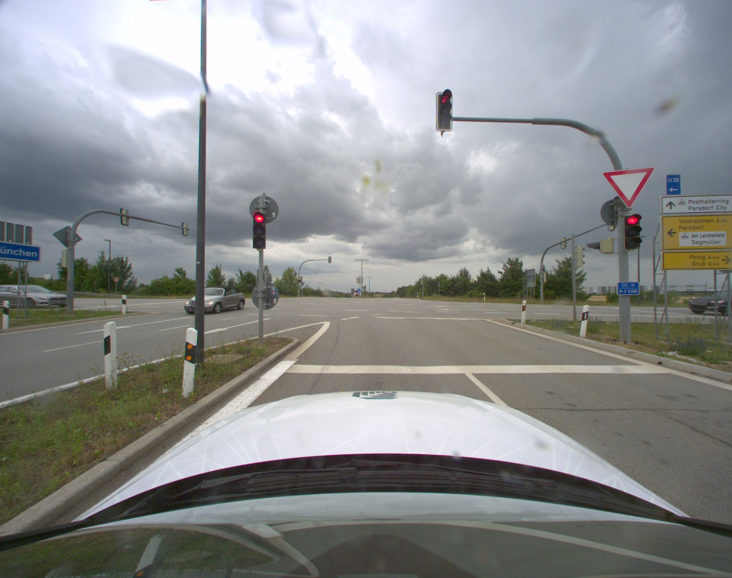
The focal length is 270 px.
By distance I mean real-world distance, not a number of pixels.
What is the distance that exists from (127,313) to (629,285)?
70.8ft

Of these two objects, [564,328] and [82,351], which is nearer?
[82,351]

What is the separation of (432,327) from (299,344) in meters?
5.43

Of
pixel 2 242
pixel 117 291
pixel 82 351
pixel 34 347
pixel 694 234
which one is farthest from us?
pixel 117 291

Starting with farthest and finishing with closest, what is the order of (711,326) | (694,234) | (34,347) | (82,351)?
(711,326), (694,234), (34,347), (82,351)

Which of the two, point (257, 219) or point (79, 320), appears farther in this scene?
point (79, 320)

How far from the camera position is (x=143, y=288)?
38038 millimetres

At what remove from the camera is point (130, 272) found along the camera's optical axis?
40.2m

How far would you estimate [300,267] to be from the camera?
146 feet

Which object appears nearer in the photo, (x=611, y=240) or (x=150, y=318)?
(x=611, y=240)

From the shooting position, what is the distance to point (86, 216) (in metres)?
14.9

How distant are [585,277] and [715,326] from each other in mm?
26728

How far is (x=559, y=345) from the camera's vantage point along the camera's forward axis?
7245 millimetres

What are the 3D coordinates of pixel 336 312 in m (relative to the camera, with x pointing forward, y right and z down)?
(16.24, -2.04, 1.48)

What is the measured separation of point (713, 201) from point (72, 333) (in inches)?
831

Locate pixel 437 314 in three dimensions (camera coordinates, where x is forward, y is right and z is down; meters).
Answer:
(15.77, 3.84, 1.53)

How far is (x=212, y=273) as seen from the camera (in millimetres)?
42981

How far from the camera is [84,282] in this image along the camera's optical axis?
3818cm

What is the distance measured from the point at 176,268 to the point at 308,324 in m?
39.6

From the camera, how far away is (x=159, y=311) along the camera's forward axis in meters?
16.2

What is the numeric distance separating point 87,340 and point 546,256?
1317 inches

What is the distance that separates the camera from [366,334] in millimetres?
9042

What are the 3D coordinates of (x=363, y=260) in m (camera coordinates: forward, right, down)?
(49.30, -1.42, -4.85)
